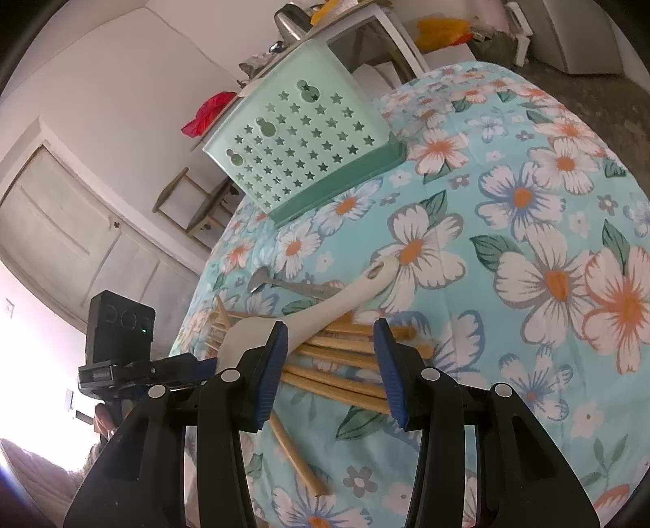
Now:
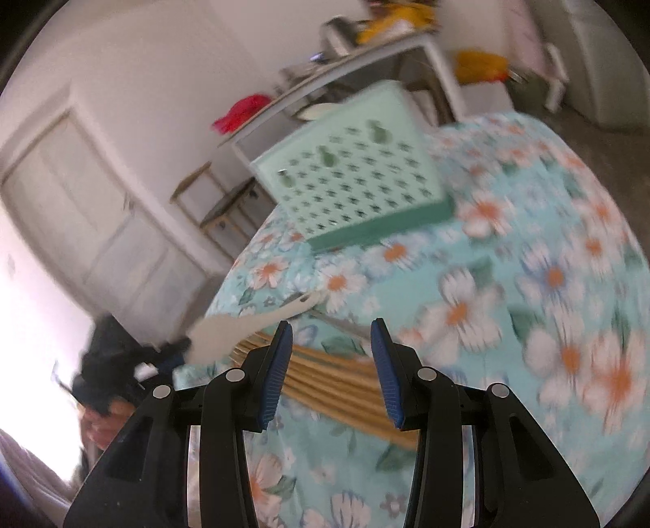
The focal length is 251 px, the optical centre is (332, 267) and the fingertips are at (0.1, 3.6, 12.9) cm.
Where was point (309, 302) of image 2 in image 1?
[271, 272]
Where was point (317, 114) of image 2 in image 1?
[252, 88]
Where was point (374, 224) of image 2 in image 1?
[325, 184]
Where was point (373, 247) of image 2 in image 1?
[326, 205]
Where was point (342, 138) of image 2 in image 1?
[277, 105]
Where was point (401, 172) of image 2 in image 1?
[339, 125]
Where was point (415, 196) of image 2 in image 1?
[358, 146]
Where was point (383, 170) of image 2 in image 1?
[322, 127]
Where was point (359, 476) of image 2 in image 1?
[320, 446]
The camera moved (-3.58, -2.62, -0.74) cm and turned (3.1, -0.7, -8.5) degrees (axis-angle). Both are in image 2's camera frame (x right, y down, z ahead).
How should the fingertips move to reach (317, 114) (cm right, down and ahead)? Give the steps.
Same point in image 1: (252, 88)
Lens distortion: too large to triangulate
Estimated depth ≈ 20.5 cm
Right of the camera ≈ -1.4 cm
Down from the camera ≈ -14.5 cm
From the fingertips = (right, down, depth) − fingertips = (-1.4, -14.5, 20.5) − (0.1, 3.6, 12.9) = (-1.5, -18.1, 7.6) cm
Between the fingers? no
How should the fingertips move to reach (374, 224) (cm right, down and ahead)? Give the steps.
Same point in image 1: (325, 184)
Lens distortion: small
Without the rotation = (325, 184) rotated by (-3.1, 0.7, 8.5) degrees = (339, 199)
Parallax in x = 339 − 374 = -35 px
Pixels from centre = 339 − 332 = 7 px
Depth = (focal length × move right − pixels from centre × move ahead) / parallax = (251 × (-3.58) − 7 × (-0.74)) / (-35) = (-898.58 − (-5.18)) / (-35) = -893.4 / (-35) = 25.5 cm
Right of the camera = (x − centre x) × depth / focal length = (374 − 332) × 25.5 / 251 = 4.3 cm
Down from the camera = (y − centre y) × depth / focal length = (224 − 267) × 25.5 / 251 = -4.4 cm
From the fingertips = (right, down, depth) − fingertips = (4.3, -4.4, 25.5) − (0.1, 3.6, 12.9) = (4.2, -8.0, 12.6) cm
Between the fingers? no
